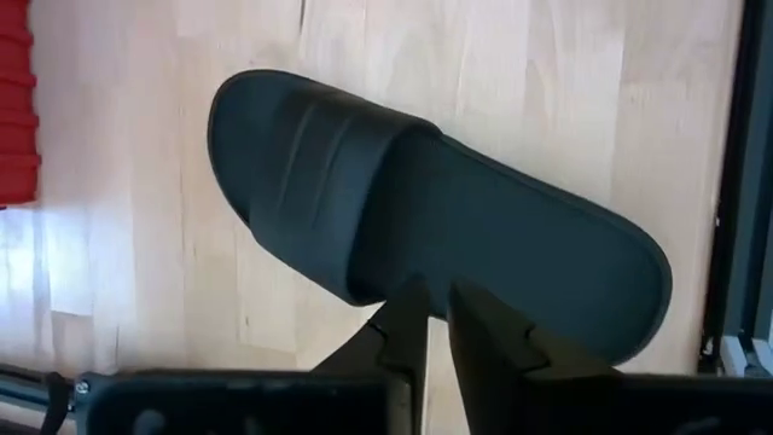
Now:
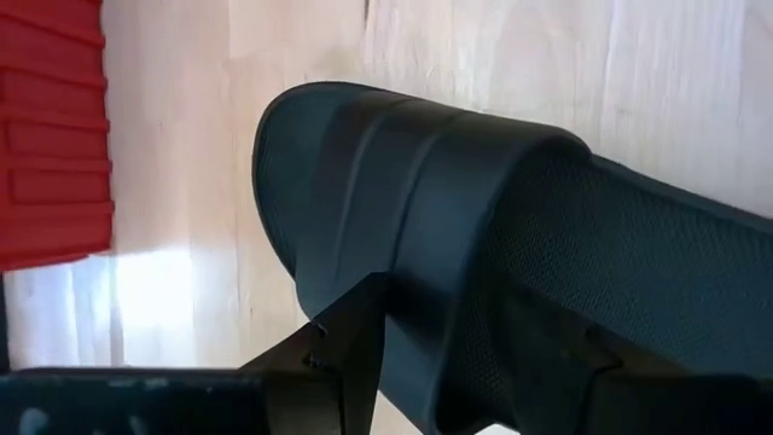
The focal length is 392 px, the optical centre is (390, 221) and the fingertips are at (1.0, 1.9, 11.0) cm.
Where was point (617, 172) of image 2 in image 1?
[456, 146]
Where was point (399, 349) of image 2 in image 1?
[318, 243]
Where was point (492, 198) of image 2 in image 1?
[380, 160]
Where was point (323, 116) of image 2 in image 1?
[269, 97]
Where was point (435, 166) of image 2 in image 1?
[350, 135]
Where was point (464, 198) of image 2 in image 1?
[365, 160]
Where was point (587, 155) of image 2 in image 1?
[439, 135]
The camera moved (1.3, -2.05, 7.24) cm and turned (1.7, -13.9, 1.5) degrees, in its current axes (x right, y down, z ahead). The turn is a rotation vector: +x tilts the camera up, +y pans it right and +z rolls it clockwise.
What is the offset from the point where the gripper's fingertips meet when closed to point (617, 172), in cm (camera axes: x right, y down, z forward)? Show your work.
Match in image 1: (456, 146)
Lens distortion: small
Corrected for the turn = (456, 146) rotated by (-1.7, 13.9, -1.5) degrees = (557, 150)
Parallax in x = 557 - 617 = -60 px
Pixels from centre = 557 - 390 = 167 px
Depth = (focal length * move right - pixels from centre * move ahead) / parallax = (392 * 1.3 - 167 * 7.24) / (-60) = (509.6 - 1209.08) / (-60) = -699.48 / (-60) = 11.7 cm
Right of the camera = (x - centre x) * depth / focal length = (617 - 390) * 11.7 / 392 = 6.8 cm
Down from the camera = (y - centre y) * depth / focal length = (172 - 221) * 11.7 / 392 = -1.5 cm
Offset = (right, down, depth) - fingertips = (6.8, -1.5, 11.7) - (1.0, 1.9, 11.0) = (5.8, -3.4, 0.7) cm
Is that point where the fingertips would close? no
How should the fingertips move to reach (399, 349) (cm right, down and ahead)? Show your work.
Match in image 1: (318, 243)
Lens distortion: small
Corrected for the turn = (318, 243) rotated by (-1.7, 13.9, -1.5) degrees = (415, 255)
Parallax in y = 255 - 349 = -94 px
Pixels from centre = 255 - 221 = 34 px
Depth = (focal length * move down - pixels from centre * move ahead) / parallax = (392 * (-2.05) - 34 * 7.24) / (-94) = (-803.6 - 246.16) / (-94) = -1049.76 / (-94) = 11.2 cm
Right of the camera = (x - centre x) * depth / focal length = (399 - 390) * 11.2 / 392 = 0.3 cm
Down from the camera = (y - centre y) * depth / focal length = (349 - 221) * 11.2 / 392 = 3.7 cm
Offset = (right, down, depth) - fingertips = (0.3, 3.7, 11.2) - (1.0, 1.9, 11.0) = (-0.7, 1.8, 0.2) cm
Is that point where the fingertips would close? maybe
